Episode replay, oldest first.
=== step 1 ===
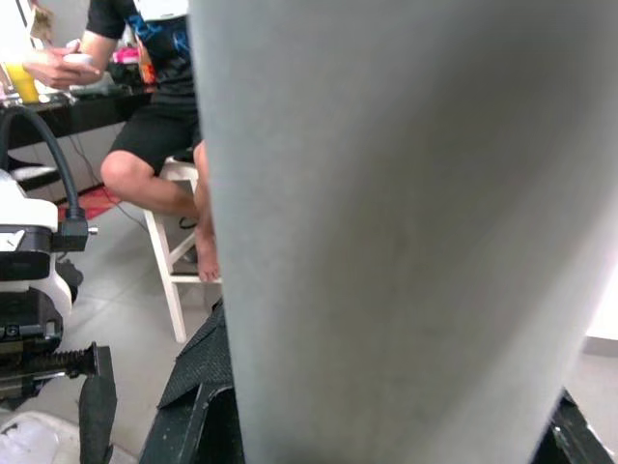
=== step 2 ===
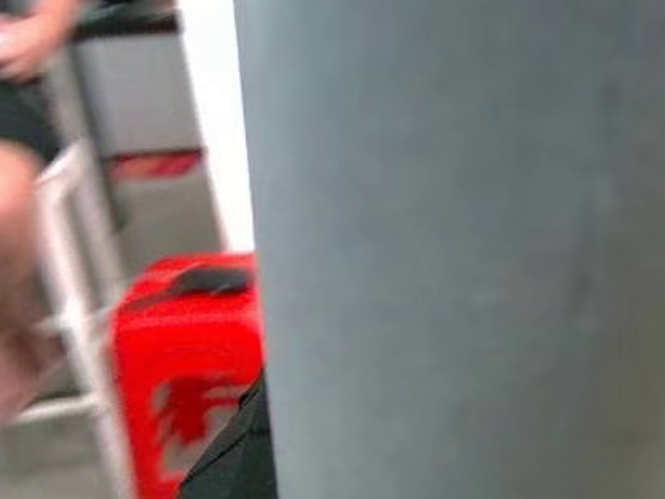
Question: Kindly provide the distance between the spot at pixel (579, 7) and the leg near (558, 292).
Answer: 1.9cm.

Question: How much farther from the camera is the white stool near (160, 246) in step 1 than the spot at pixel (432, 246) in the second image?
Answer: 101.9cm.

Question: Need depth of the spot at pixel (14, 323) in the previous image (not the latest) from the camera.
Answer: 20.9cm.

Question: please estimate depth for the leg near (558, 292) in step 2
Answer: 4.4cm.

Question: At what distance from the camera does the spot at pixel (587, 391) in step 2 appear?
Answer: 4.6cm.

